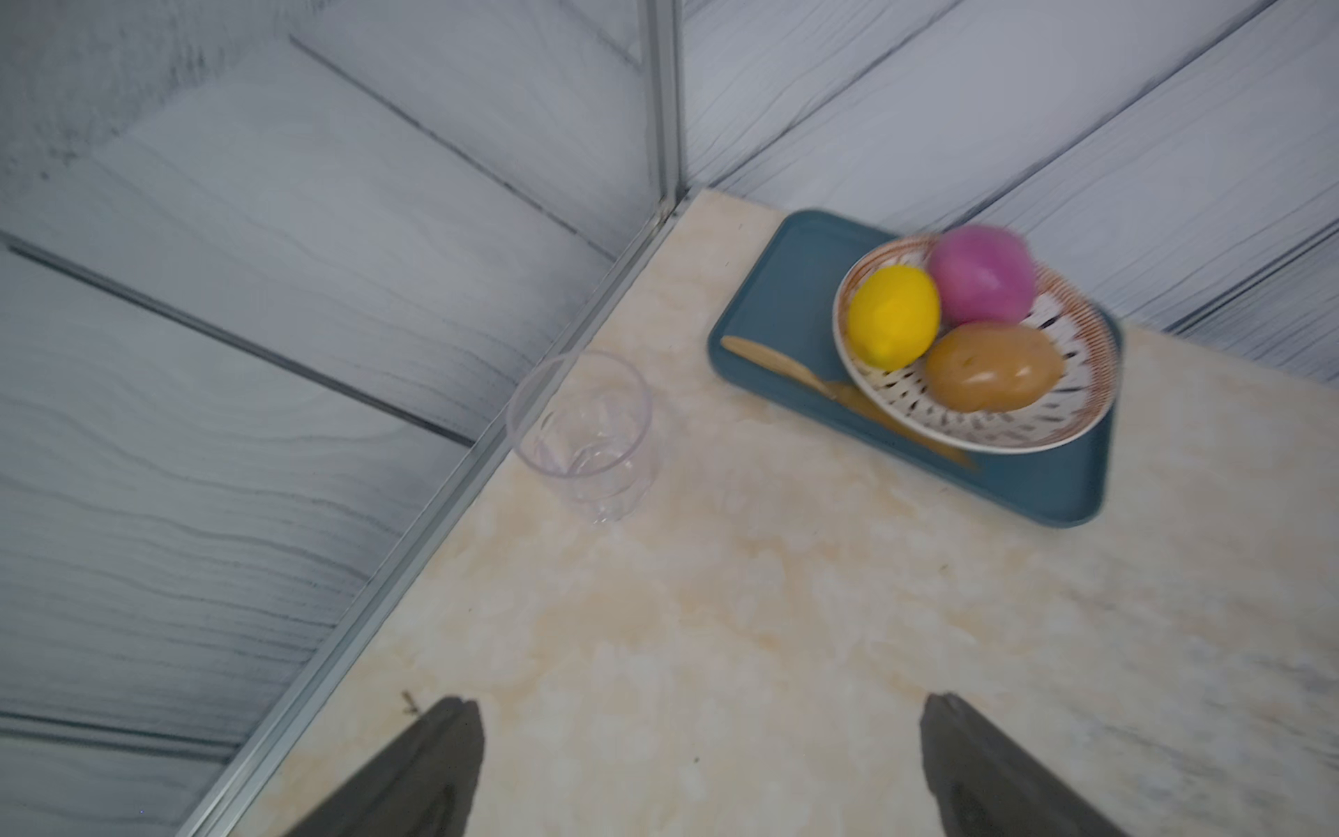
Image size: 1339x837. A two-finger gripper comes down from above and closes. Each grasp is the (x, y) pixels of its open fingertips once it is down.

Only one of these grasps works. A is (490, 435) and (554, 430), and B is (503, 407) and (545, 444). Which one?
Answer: A

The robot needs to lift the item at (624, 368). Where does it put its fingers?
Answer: [[501, 450], [561, 429]]

